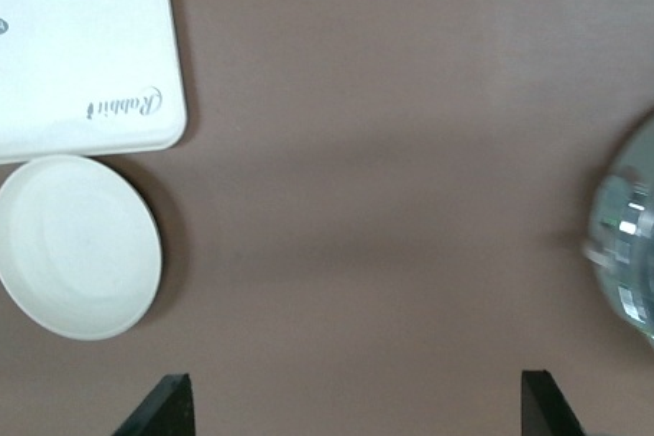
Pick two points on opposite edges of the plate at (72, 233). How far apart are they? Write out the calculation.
True span ≈ 19.9 cm
Edges: (76, 157), (76, 338)
Span in pixels = 338 - 157 = 181 px
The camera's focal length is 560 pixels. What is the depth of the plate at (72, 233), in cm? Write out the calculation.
Depth = focal length * true span / span in pixels = 560 * 19.9 / 181 = 61.6 cm
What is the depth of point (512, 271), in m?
0.526
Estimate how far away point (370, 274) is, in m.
0.550
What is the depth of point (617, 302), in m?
0.437
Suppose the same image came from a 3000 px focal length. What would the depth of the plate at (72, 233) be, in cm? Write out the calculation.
Depth = focal length * true span / span in pixels = 3000 * 19.9 / 181 = 329.8 cm
